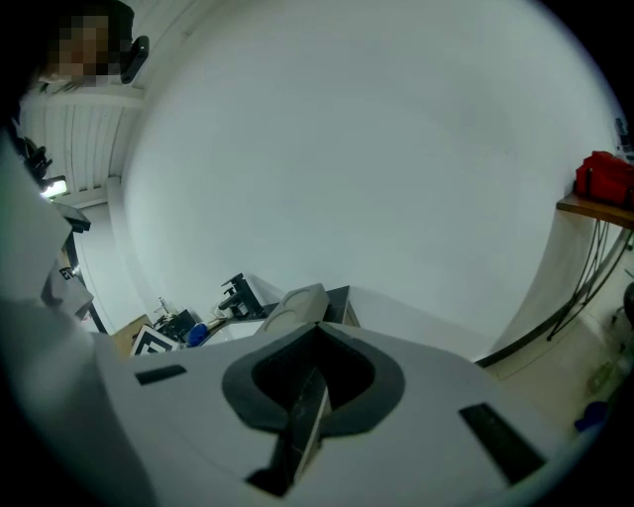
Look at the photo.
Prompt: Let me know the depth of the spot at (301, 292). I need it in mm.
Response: Approx. 398mm

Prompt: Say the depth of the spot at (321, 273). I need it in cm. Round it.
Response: Approx. 47cm

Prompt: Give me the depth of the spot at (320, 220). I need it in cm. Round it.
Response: Approx. 42cm

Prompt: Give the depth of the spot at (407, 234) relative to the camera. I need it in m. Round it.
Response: Approx. 0.37m

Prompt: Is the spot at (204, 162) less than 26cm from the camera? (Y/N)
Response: N

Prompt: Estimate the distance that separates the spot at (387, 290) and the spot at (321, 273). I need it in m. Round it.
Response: Approx. 0.21m

